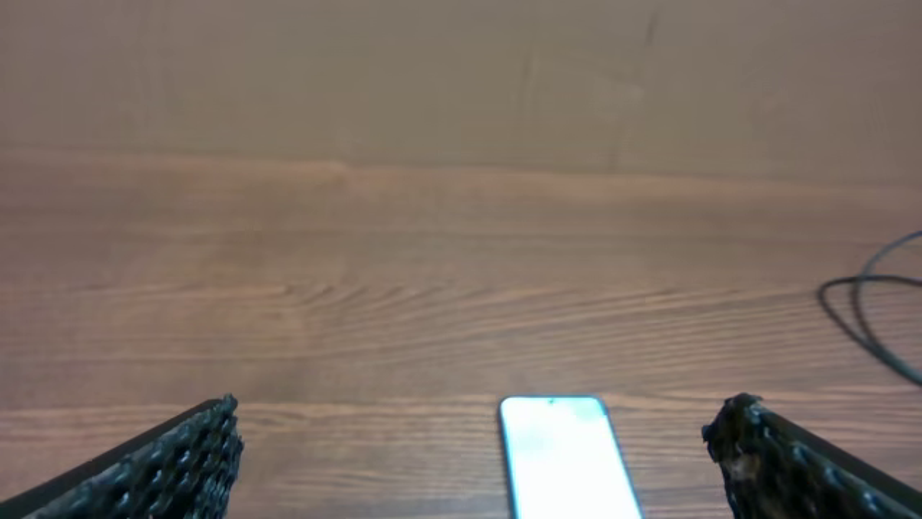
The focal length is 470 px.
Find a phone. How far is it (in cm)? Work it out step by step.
Location: (568, 470)
Endpoints: (507, 457), (621, 457)
Size in the image = 621 − 507 = 114 px
True size ≈ 7.5 cm
Depth = focal length × true size / size in the image = 470 × 7.5 / 114 = 30.9 cm
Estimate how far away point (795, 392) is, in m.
0.371
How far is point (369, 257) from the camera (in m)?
0.457
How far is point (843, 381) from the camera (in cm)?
38.5
